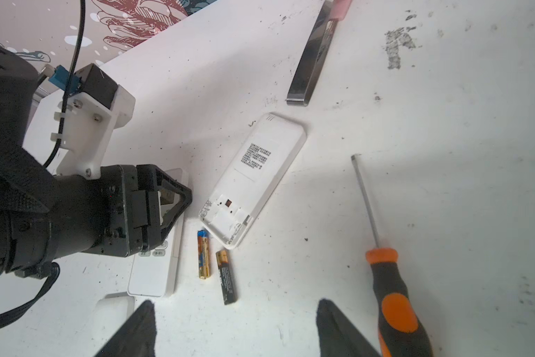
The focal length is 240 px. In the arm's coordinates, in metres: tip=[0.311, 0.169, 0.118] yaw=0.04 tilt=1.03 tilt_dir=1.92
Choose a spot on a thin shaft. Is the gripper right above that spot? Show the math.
Thin shaft: pixel (354, 158)
Spot straight below the gripper: (300, 310)
Offset right in the picture ≈ 0.061 m
Offset up in the picture ≈ 0.106 m
Picture right, in the arm's axes = (cos(yaw), sin(yaw)) = (cos(0.04), sin(0.04)) = (0.999, 0.040)
Picture up, in the arm's axes = (-sin(yaw), cos(yaw)) = (-0.040, 0.999)
Move = offset right × picture right + offset up × picture up = 0.061 × (0.999, 0.040) + 0.106 × (-0.040, 0.999) = (0.057, 0.108) m
Target = tip + move = (0.311, 0.169) + (0.057, 0.108) = (0.368, 0.277) m
Length of the move = √(0.057² + 0.108²) = 0.122 m
Lined up (within 0.02 m)? 0.122 ≥ 0.02, so no
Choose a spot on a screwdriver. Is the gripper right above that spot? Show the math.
Screwdriver: pixel (402, 335)
Spot straight below the gripper: (300, 310)
Offset right in the picture ≈ 0.062 m
Offset up in the picture ≈ -0.012 m
Picture right, in the arm's axes = (cos(yaw), sin(yaw)) = (cos(0.04), sin(0.04)) = (0.999, 0.040)
Picture up, in the arm's axes = (-sin(yaw), cos(yaw)) = (-0.040, 0.999)
Move = offset right × picture right + offset up × picture up = 0.062 × (0.999, 0.040) + (-0.012) × (-0.040, 0.999) = (0.062, -0.010) m
Target = tip + move = (0.311, 0.169) + (0.062, -0.010) = (0.373, 0.159) m
Length of the move = √(0.062² + (-0.010)²) = 0.063 m
Lined up (within 0.02 m)? 0.063 ≥ 0.02, so no
